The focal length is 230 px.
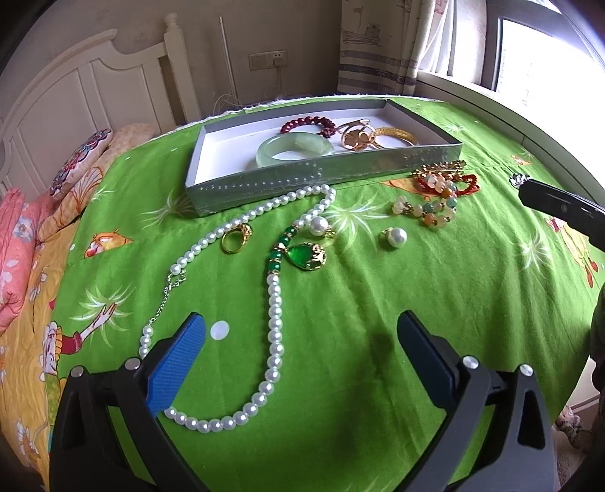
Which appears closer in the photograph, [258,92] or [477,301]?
[477,301]

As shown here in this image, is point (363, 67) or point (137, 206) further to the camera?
point (363, 67)

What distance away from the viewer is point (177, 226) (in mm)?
182

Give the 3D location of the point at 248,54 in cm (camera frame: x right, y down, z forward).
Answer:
(-23.0, -84.7, 73.2)

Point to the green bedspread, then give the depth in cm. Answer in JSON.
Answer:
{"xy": [359, 303], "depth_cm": 13.0}

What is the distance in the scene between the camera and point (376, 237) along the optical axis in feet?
0.53

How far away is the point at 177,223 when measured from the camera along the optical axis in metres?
0.18

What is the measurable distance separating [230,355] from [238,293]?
0.04 m

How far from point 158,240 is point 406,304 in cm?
19.6

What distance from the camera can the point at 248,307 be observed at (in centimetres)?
13.4

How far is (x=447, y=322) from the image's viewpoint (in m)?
0.12

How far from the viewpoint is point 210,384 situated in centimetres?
10.4

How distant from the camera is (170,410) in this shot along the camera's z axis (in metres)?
0.09

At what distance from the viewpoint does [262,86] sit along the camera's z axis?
86.4cm

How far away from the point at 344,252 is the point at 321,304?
0.134 ft

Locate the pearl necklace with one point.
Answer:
(272, 321)

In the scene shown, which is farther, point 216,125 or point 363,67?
point 363,67

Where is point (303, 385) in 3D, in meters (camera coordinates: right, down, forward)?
(0.001, 0.069, 0.104)

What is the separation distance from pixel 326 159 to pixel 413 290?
11.9 cm
